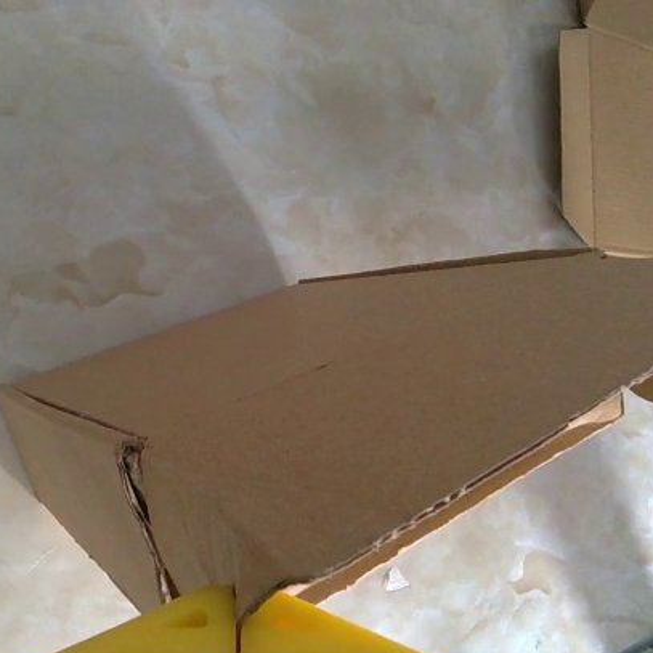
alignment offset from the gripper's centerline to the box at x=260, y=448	right 0.4 cm and up 1.3 cm
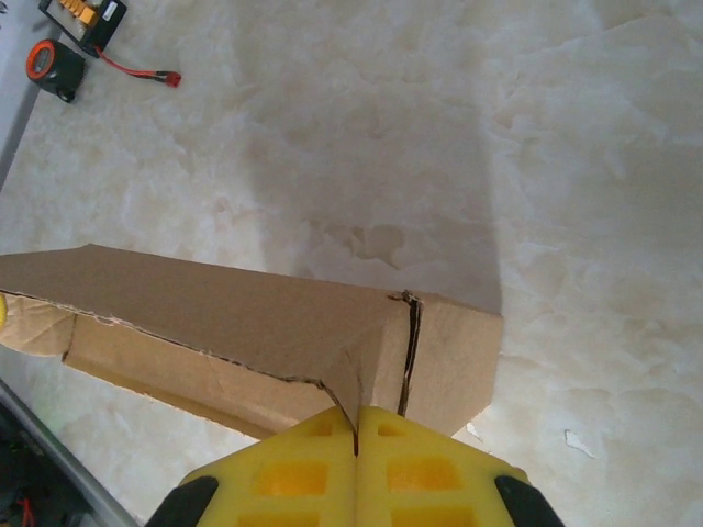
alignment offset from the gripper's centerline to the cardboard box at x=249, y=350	left 2.3 cm and up 1.5 cm
